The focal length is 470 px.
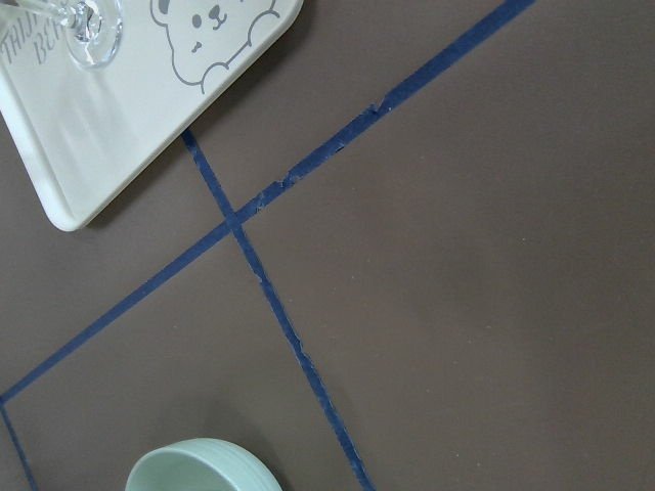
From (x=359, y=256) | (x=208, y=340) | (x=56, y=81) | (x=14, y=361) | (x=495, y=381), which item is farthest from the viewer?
(x=14, y=361)

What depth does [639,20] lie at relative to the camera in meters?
0.217

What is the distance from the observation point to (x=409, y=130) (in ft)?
0.896

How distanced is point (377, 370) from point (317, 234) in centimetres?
9.5

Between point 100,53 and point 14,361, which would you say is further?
point 14,361

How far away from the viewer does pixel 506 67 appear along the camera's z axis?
9.67 inches

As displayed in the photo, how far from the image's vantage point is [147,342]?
397 millimetres

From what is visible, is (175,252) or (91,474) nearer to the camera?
(175,252)

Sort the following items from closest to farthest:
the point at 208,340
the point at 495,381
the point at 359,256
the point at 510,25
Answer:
1. the point at 510,25
2. the point at 495,381
3. the point at 359,256
4. the point at 208,340

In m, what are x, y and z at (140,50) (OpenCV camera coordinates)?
(-0.144, -0.148, 0.361)

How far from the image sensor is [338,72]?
0.289 meters

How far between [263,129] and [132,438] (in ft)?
0.987

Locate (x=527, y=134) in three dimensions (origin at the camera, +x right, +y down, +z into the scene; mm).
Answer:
(103, -57, 245)

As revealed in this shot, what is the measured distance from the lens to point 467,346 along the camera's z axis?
0.892ft

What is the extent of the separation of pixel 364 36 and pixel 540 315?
0.187 meters

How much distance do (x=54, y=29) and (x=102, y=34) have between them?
6.6 centimetres

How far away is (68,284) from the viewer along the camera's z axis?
44.0 cm

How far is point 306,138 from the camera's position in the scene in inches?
11.99

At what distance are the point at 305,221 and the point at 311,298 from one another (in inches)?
2.03

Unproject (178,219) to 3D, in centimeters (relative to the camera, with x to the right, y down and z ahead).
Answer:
(-11.6, -1.9, 36.5)

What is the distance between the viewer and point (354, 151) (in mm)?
291

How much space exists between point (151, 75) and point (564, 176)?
29.5cm

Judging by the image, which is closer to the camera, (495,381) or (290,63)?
(495,381)
